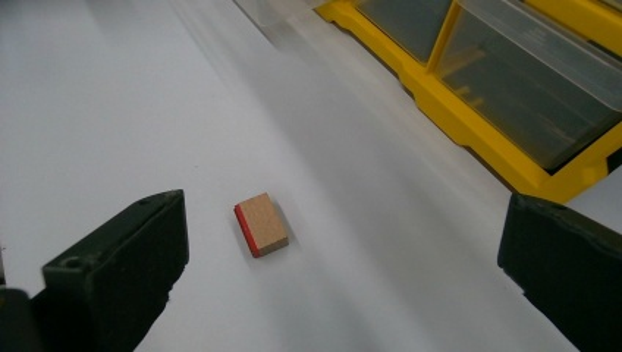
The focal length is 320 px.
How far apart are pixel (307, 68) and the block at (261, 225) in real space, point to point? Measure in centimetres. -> around 16.8 cm
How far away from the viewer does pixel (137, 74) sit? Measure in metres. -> around 0.294 m
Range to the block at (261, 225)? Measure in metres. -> around 0.202 m
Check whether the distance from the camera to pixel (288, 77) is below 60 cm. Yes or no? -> yes
